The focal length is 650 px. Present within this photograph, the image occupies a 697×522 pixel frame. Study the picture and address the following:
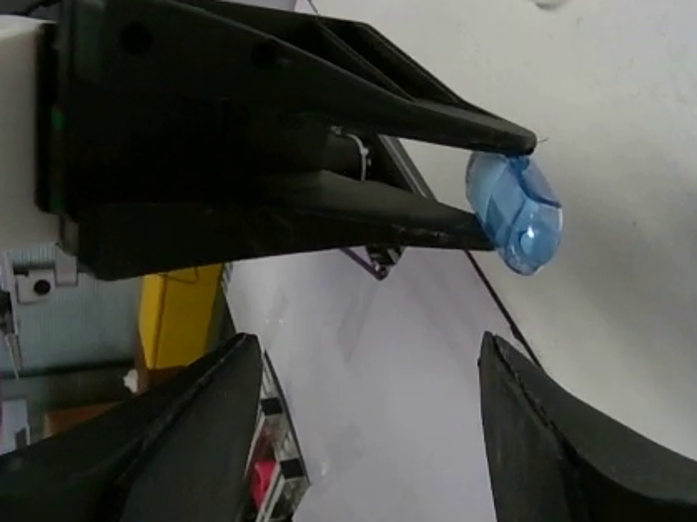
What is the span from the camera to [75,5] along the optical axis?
6.17 inches

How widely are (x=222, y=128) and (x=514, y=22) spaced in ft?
1.202

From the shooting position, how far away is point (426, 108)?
0.596ft

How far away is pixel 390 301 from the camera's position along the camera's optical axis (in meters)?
0.679

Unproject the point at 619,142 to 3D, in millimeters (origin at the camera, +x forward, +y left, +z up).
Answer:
(402, -172, 76)

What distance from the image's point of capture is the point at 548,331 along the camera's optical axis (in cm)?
46.7

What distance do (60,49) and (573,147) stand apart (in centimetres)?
35.6

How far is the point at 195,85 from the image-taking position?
0.168 metres

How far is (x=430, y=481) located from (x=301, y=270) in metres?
0.371

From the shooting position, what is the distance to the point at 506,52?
499mm

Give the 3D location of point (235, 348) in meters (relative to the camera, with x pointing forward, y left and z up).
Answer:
(0.133, 0.023, -0.018)

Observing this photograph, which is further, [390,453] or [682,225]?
[390,453]

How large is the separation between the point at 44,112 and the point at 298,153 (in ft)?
0.246

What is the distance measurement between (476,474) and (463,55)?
14.15 inches

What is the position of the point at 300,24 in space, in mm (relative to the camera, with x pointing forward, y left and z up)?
(205, 15, 74)

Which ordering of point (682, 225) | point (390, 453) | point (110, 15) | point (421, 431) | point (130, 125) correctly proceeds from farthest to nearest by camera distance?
point (390, 453), point (421, 431), point (682, 225), point (130, 125), point (110, 15)

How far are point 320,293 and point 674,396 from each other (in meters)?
0.531

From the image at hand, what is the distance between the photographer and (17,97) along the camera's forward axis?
0.547 ft

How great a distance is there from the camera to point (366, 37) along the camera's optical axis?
0.724 ft

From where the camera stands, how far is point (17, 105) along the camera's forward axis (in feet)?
0.549

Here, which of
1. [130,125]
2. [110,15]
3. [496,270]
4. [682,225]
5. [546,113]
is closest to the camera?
[110,15]

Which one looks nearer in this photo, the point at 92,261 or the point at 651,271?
the point at 92,261

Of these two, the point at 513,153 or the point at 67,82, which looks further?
the point at 513,153
